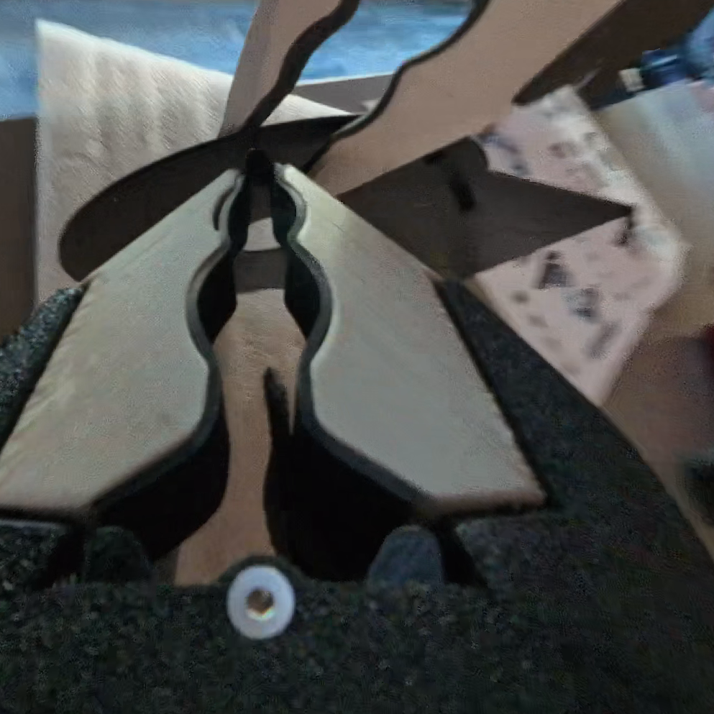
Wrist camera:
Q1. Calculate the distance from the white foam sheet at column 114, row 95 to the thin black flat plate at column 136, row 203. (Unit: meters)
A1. 0.167 meters

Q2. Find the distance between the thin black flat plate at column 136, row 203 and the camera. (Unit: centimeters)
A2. 15.3 centimeters

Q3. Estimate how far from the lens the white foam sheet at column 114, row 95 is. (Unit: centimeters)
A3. 27.2 centimeters

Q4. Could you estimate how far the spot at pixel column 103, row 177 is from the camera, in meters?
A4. 0.256 meters

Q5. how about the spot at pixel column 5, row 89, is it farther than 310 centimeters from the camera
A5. No

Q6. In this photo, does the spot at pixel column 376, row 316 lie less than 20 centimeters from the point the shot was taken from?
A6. Yes

